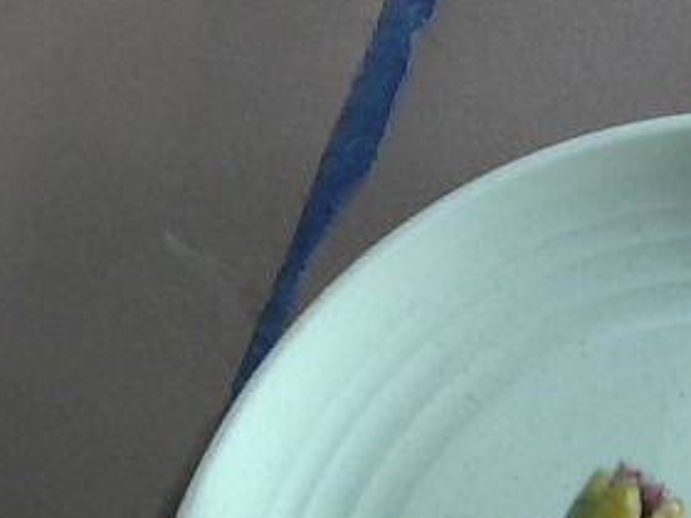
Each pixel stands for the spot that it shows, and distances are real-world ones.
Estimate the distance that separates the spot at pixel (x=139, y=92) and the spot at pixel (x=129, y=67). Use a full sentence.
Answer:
Measured point to point, the spot at pixel (x=139, y=92) and the spot at pixel (x=129, y=67) are 0.6 centimeters apart.
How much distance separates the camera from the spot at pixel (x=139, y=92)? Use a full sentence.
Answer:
In this image, the depth of the spot at pixel (x=139, y=92) is roughly 24.5 centimeters.
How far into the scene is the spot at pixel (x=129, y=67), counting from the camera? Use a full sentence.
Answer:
From where the picture was taken, the spot at pixel (x=129, y=67) is about 24.5 centimeters away.
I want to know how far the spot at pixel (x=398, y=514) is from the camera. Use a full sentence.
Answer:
The camera sees the spot at pixel (x=398, y=514) at a depth of 23.3 centimeters.
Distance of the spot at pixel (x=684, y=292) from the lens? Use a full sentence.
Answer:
The distance between the lens and the spot at pixel (x=684, y=292) is 23.4 centimeters.
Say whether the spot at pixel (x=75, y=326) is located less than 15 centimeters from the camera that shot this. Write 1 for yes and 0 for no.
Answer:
0
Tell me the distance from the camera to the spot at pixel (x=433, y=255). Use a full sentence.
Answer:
From the lens, the spot at pixel (x=433, y=255) is about 22.5 centimeters away.
